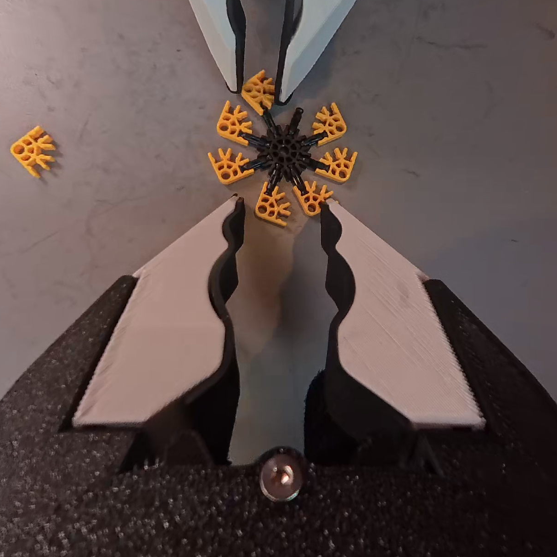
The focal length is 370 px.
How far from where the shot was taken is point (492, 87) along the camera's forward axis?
166 millimetres

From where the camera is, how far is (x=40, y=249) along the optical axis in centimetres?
14.5

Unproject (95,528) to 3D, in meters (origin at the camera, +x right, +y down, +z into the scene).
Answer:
(-0.023, 0.031, 0.051)

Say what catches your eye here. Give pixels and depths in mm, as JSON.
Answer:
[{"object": "black hub", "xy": [284, 153], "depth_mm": 154}, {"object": "loose orange connector", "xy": [33, 151], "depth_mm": 143}]

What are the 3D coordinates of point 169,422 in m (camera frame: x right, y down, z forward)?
(-0.019, 0.024, 0.067)

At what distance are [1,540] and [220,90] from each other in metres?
0.153

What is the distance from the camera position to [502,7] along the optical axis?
166 millimetres

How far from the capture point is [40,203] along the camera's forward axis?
145mm

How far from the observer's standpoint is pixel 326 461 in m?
0.156

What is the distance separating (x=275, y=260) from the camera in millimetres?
155

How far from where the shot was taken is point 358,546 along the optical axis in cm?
4.9

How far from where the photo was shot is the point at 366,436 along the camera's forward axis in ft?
0.252
